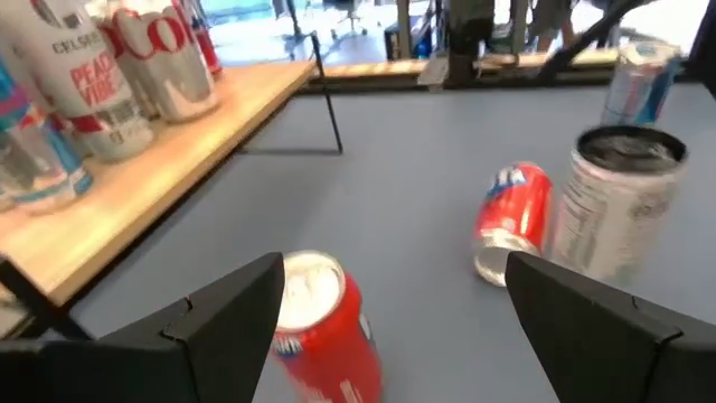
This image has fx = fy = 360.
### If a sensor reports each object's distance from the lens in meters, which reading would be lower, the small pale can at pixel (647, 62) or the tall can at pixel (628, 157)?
The tall can

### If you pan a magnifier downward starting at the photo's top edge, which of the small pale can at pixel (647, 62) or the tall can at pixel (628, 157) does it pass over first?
The small pale can

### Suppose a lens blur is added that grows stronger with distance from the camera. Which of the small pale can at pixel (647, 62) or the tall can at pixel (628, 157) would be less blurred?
The tall can

